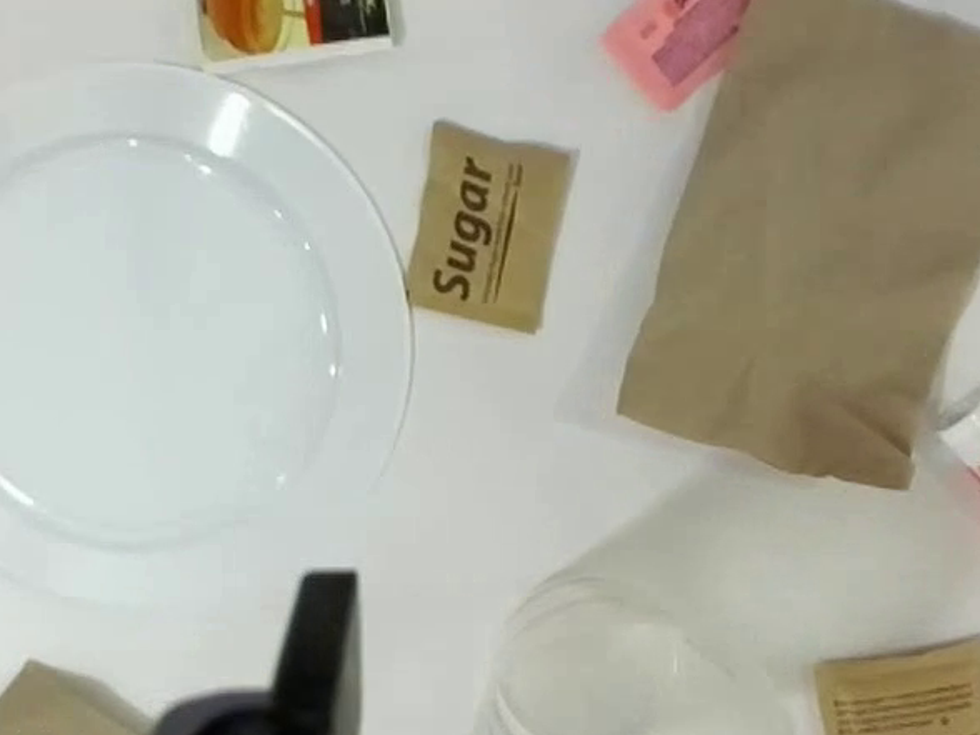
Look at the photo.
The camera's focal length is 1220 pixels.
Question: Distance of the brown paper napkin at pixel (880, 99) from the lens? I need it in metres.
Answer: Approx. 0.418 m.

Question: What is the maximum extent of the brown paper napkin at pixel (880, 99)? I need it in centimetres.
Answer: Approx. 16.0 cm.

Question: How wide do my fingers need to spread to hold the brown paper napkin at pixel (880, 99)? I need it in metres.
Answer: Approx. 0.106 m.

